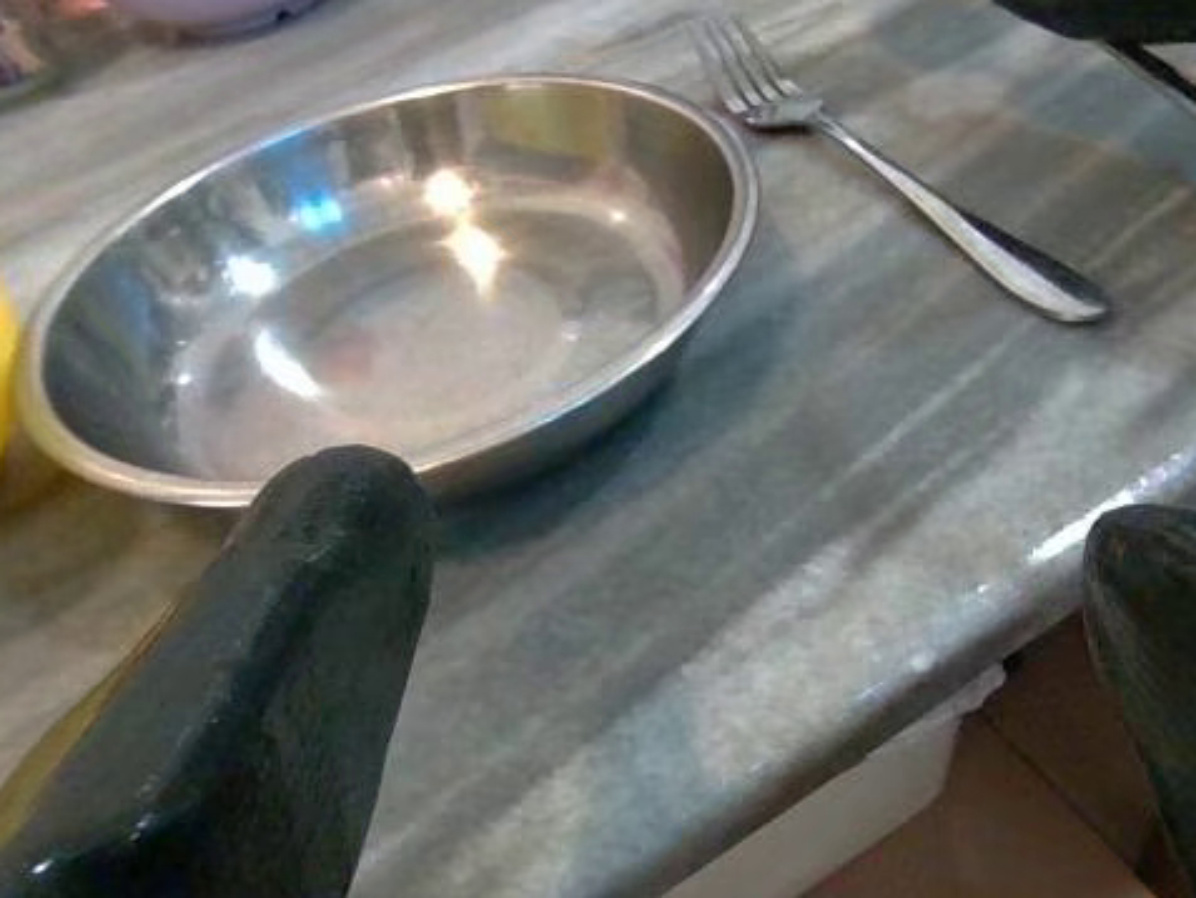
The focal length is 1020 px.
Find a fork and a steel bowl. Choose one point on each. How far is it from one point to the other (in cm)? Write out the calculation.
Fork: at (750, 84), depth ≈ 31.4 cm
Steel bowl: at (445, 274), depth ≈ 25.2 cm
Gap in the image plane ≈ 10.6 cm
Depth gap = 31.4 - 25.2 = 6.2 cm
Total distance = √(gap in the image plane² + depth gap²) = √(10.6² + 6.2²) = 12.3 cm
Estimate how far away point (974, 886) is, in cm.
82.3
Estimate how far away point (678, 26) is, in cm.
36.0
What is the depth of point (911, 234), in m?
0.243
